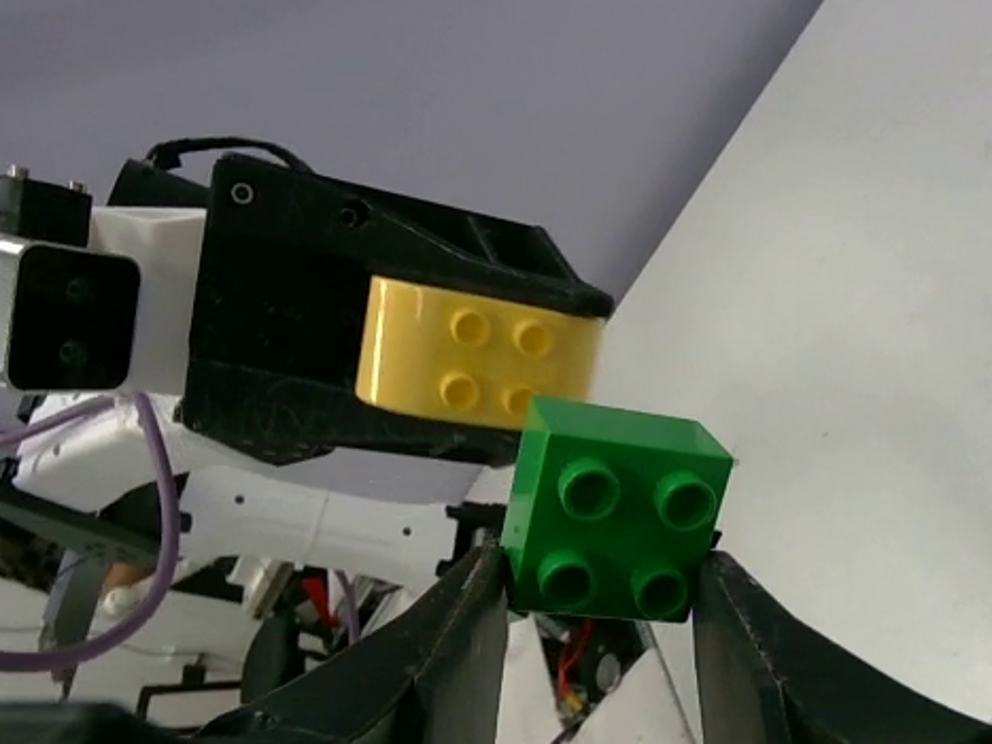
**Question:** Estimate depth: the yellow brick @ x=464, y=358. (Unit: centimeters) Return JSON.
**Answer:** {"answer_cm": 20.9}

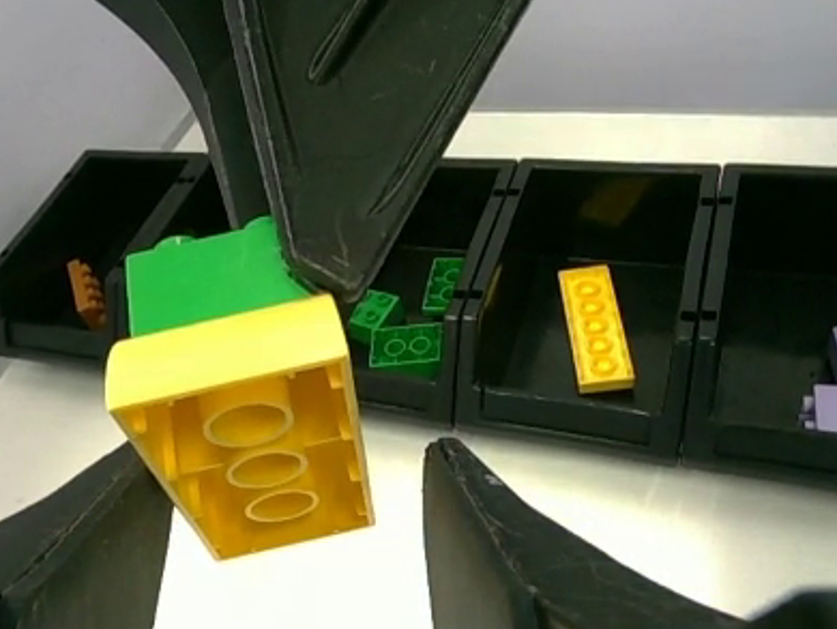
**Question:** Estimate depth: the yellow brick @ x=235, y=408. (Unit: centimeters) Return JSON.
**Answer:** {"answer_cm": 12.1}

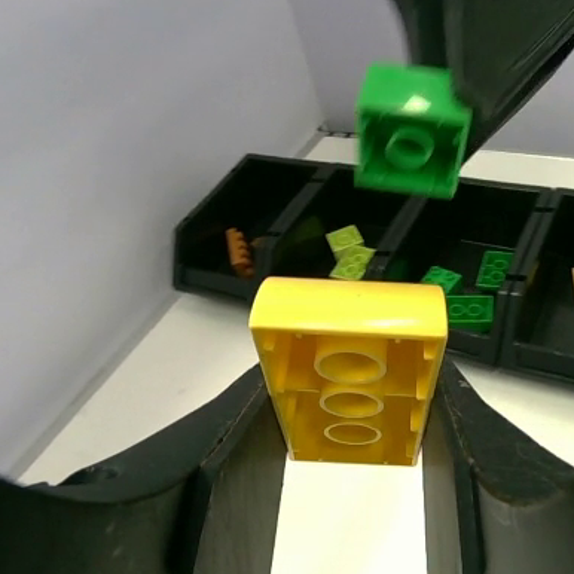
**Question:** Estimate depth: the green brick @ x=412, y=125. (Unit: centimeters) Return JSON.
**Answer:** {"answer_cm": 16.2}

